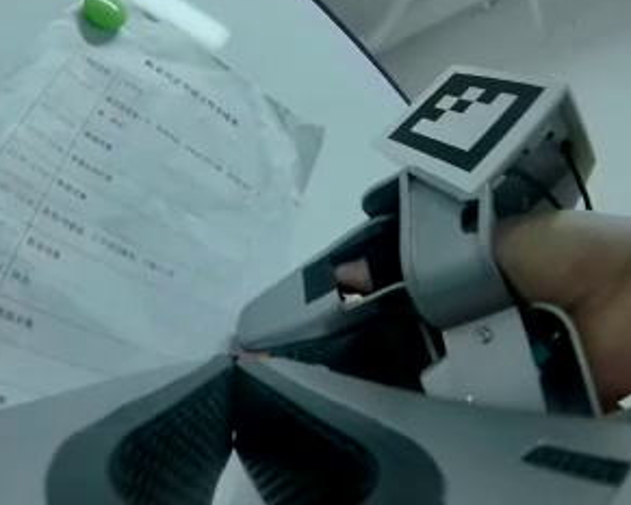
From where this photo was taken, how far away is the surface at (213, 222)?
Estimated at 19.1 cm.
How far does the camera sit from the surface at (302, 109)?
Estimated at 28.8 cm.
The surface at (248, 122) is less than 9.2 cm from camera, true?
No
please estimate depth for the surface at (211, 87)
Depth: 20.1 cm.
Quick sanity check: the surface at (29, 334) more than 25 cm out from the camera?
No
